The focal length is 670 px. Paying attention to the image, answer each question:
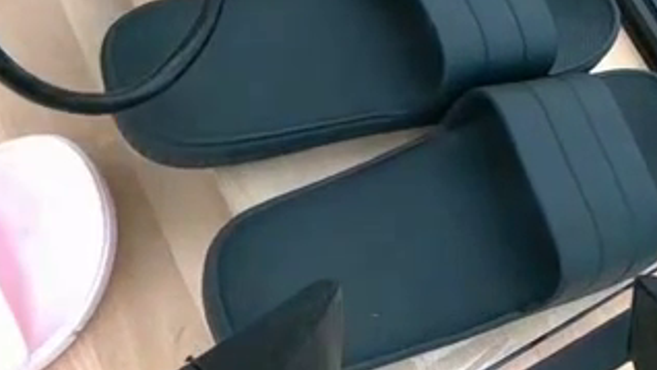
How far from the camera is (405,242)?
27.8 cm

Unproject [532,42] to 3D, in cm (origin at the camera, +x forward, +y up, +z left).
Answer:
(28.3, 6.2, -8.8)

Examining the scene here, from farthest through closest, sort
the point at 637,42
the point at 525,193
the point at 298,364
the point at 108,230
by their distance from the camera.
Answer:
the point at 637,42, the point at 108,230, the point at 525,193, the point at 298,364

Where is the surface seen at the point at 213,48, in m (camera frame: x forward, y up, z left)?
(0.295, 0.058, 0.048)

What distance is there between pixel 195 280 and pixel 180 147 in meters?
0.080

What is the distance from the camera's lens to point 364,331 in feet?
0.865

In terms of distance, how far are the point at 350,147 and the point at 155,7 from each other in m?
0.106

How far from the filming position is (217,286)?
0.265 meters

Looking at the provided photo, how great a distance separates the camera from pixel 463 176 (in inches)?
11.28

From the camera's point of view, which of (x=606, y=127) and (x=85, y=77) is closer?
(x=606, y=127)

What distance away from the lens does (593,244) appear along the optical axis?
253mm

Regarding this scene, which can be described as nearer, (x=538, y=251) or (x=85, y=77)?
(x=538, y=251)

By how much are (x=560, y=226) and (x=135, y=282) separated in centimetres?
19.9

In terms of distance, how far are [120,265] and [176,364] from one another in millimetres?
54

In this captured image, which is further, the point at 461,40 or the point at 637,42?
the point at 637,42

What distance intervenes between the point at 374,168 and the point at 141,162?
128 mm

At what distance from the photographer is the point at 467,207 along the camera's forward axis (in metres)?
0.283

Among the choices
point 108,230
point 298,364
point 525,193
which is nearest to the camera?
point 298,364

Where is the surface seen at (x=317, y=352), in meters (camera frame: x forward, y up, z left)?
(0.088, -0.022, 0.001)

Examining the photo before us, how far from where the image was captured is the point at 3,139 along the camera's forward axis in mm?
347

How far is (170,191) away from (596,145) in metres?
0.204

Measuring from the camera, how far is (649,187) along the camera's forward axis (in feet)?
0.876

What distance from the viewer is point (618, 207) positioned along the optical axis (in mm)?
259
